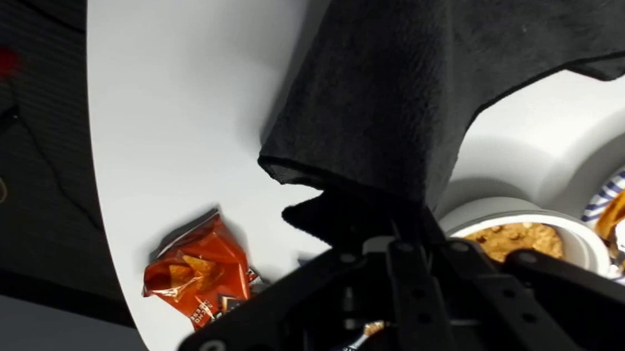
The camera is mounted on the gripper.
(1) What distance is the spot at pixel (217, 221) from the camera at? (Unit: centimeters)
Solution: Depth: 36 cm.
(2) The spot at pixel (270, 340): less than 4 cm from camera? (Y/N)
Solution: N.
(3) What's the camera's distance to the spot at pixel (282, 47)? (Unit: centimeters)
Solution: I'd say 28 cm.
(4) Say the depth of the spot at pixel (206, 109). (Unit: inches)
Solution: Estimated at 12 in.
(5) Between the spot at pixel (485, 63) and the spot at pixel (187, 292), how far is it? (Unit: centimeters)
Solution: Close to 33 cm.
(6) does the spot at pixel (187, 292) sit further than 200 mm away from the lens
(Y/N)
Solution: Y.
